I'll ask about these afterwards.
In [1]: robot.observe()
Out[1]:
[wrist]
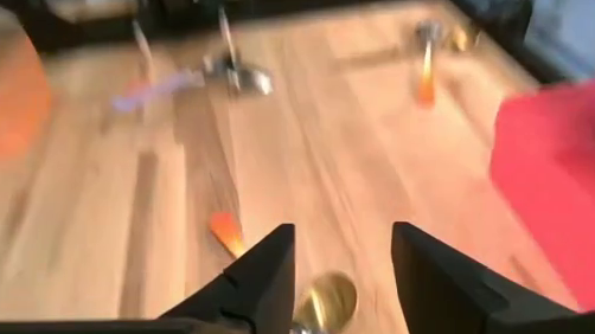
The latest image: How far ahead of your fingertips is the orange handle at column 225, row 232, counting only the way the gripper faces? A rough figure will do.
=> about 0.16 meters
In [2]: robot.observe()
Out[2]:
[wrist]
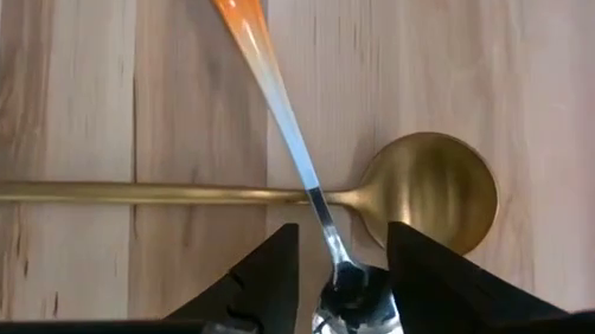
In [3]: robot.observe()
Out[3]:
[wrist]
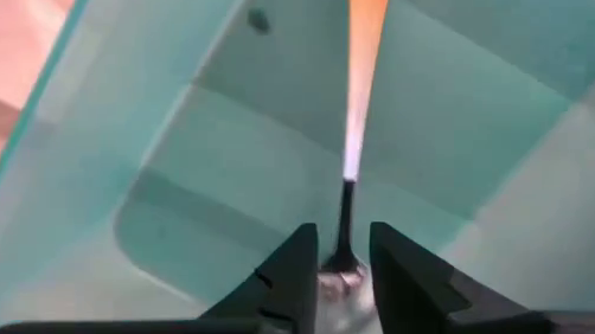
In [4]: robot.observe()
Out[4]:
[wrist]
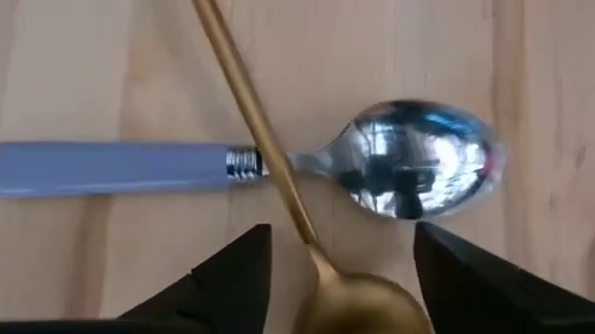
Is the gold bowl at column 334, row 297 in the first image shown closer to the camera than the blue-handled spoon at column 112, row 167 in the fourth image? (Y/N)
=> N
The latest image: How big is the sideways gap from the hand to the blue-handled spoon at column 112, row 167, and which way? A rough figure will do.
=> left by 0.07 meters
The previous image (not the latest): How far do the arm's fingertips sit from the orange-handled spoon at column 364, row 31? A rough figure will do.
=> about 0.06 meters
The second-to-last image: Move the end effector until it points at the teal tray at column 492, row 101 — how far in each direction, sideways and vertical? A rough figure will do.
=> right by 0.05 meters / up by 0.03 meters
